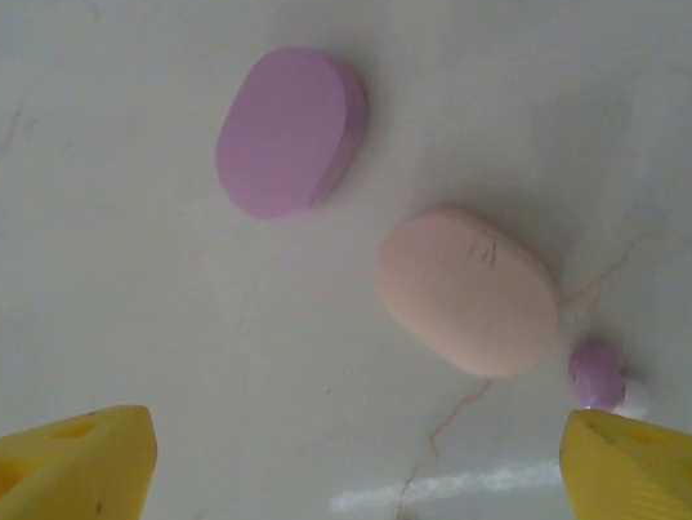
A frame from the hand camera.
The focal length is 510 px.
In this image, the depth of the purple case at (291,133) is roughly 16 cm.
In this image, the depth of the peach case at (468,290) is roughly 15 cm.
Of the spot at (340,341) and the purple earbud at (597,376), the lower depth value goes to the purple earbud at (597,376).
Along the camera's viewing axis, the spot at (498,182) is 17 cm out.
